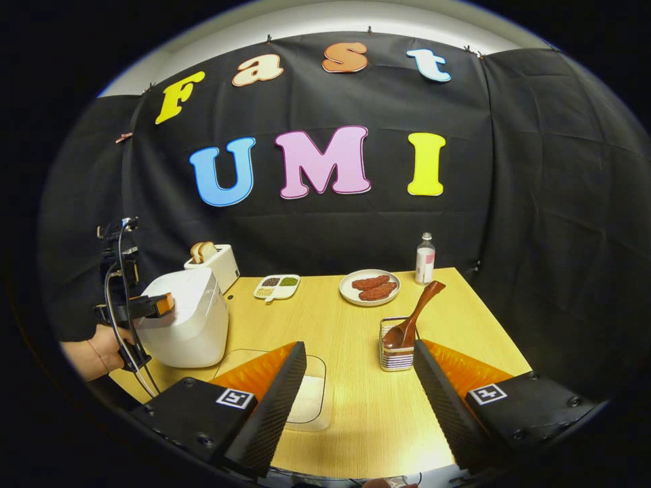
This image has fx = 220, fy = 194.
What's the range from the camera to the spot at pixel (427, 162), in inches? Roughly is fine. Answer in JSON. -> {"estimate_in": 30}
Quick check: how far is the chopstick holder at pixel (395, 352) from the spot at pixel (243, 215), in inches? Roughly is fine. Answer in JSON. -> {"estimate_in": 32}
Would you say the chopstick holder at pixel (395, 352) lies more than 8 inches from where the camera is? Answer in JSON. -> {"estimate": true}
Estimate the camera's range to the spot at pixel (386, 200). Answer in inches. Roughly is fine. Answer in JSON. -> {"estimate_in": 33}
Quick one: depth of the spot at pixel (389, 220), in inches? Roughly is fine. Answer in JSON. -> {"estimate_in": 34}
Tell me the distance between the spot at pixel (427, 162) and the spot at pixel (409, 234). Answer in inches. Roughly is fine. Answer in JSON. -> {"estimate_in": 14}
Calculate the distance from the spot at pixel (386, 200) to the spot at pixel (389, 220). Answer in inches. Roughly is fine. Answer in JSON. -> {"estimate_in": 4}
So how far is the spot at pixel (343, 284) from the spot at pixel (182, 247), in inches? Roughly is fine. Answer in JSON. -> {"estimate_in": 31}
